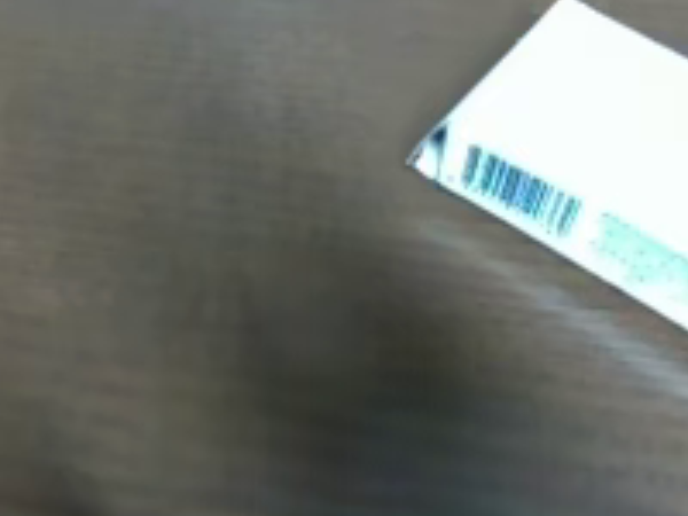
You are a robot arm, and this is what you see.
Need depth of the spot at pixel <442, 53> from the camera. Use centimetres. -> 27.8 centimetres
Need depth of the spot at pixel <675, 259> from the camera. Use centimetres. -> 23.1 centimetres
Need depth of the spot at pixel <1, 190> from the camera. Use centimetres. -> 24.5 centimetres
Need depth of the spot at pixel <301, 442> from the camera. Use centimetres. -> 22.4 centimetres
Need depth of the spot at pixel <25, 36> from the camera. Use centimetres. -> 26.9 centimetres
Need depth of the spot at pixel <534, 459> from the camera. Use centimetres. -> 22.8 centimetres
